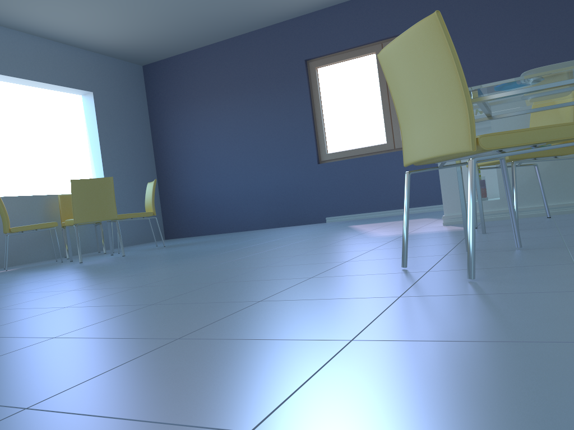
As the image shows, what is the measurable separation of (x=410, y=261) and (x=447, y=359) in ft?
3.56

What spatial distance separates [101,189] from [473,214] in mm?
3638

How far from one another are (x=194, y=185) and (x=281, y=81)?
6.08 ft

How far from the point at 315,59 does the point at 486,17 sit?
1.93m

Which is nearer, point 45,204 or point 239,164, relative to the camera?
point 45,204

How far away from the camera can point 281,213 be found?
625cm

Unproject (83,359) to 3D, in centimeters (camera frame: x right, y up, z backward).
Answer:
(-40, -29, -98)

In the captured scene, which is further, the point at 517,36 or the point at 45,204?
the point at 45,204

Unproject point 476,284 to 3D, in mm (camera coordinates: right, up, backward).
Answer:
(468, -171, -1230)

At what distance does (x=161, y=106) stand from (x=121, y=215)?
2592 mm

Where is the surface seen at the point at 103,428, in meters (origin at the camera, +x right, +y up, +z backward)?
(-0.23, -0.27, -0.63)

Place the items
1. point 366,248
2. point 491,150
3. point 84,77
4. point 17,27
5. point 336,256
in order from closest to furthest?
point 491,150 < point 336,256 < point 366,248 < point 17,27 < point 84,77

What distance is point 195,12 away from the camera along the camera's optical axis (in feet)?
17.9

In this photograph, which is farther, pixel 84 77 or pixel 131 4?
pixel 84 77

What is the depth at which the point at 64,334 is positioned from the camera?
4.11 ft

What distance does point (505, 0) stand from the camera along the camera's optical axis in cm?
496

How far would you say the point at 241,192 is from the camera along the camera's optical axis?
21.3 feet

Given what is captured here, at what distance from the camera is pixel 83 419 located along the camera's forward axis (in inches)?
26.3

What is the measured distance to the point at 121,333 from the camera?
117cm

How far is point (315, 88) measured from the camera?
598 centimetres

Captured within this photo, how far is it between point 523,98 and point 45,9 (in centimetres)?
470

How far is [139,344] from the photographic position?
105 centimetres

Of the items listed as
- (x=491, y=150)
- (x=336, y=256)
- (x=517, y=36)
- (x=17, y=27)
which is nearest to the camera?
(x=491, y=150)
